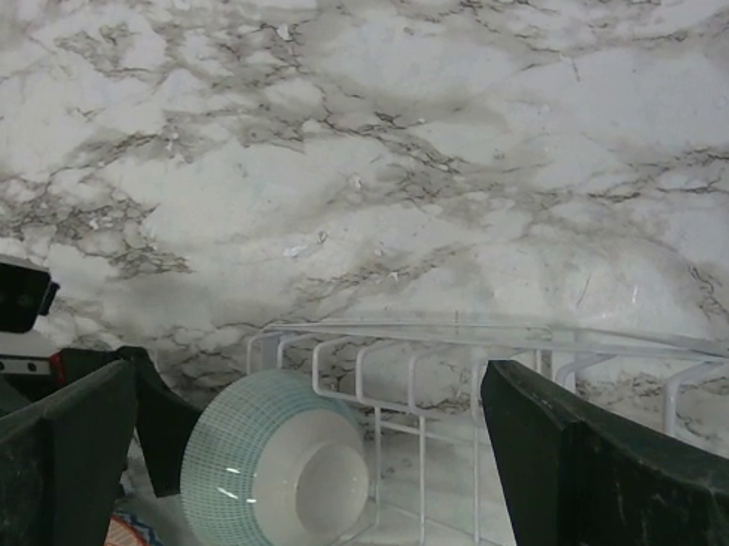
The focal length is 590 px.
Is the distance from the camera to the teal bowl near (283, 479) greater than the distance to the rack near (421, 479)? no
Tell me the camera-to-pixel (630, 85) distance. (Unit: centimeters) around 38.1 cm
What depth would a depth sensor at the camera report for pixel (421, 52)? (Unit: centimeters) around 40.7 cm
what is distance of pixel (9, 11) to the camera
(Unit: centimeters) around 47.1 cm
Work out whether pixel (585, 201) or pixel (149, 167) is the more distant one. pixel (149, 167)
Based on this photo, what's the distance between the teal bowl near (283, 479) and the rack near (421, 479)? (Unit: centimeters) around 15.0 cm
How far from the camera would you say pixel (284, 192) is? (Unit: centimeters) around 42.1 cm
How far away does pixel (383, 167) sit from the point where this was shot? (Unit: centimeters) around 40.8 cm
